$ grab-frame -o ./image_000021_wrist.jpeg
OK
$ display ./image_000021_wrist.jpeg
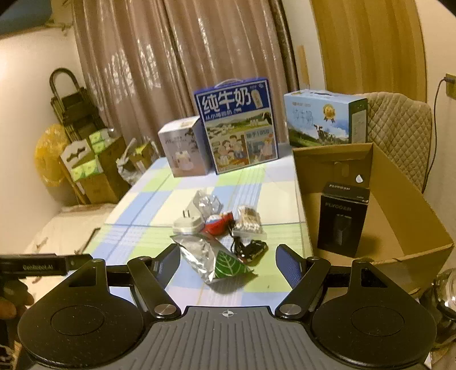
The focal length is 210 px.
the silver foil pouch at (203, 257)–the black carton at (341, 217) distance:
26.0 cm.
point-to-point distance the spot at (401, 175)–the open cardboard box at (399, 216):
8.4 cm.
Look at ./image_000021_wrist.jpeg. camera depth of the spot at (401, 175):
30.2 cm.
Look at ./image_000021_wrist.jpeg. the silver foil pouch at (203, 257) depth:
39.9 cm.
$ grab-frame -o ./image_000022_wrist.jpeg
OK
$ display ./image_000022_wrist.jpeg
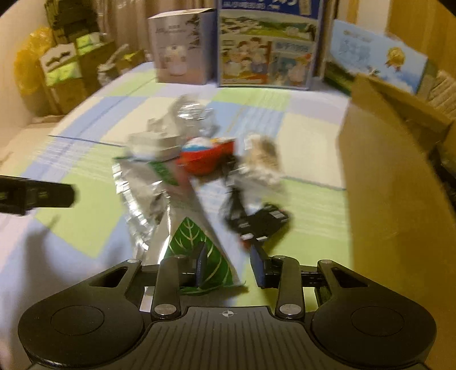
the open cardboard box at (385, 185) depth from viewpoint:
14.4 cm.
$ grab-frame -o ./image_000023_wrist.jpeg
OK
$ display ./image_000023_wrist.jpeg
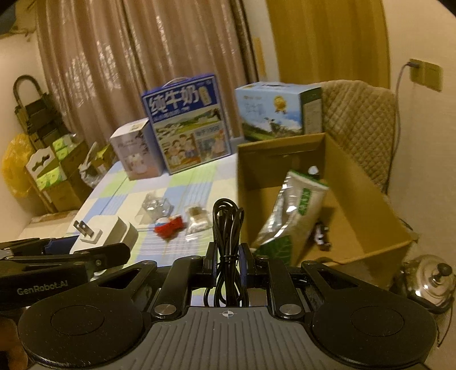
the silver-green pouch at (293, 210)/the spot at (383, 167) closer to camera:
The silver-green pouch at (293, 210).
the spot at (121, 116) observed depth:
159.1 cm.
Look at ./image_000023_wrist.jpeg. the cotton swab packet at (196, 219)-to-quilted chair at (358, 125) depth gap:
22.9 cm.
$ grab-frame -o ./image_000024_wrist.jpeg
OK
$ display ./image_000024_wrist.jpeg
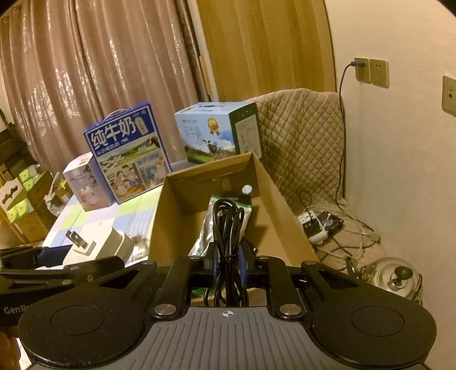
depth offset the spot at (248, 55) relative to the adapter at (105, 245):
49.5 cm.
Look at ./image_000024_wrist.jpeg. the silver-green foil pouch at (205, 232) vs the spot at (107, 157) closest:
The silver-green foil pouch at (205, 232).
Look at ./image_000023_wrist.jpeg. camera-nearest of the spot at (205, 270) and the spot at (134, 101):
The spot at (205, 270).
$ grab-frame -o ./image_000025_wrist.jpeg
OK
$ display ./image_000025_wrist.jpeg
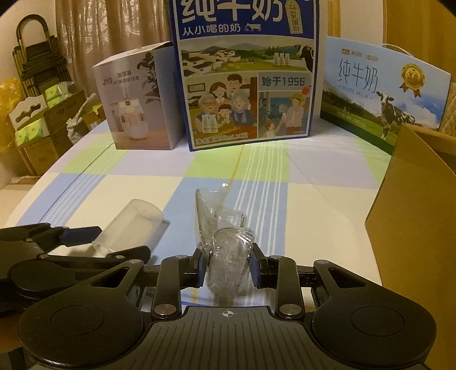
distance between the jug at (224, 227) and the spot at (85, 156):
41.2 cm.
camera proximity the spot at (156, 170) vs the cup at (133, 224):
The cup at (133, 224).
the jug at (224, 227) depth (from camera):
13.9 cm.
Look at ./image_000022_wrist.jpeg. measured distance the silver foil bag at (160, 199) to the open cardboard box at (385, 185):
19.2 cm.
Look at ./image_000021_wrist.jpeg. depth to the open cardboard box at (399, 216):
32.5 cm.
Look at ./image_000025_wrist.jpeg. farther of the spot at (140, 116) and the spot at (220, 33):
The spot at (140, 116).
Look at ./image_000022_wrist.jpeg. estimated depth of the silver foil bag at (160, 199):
17.6 cm.
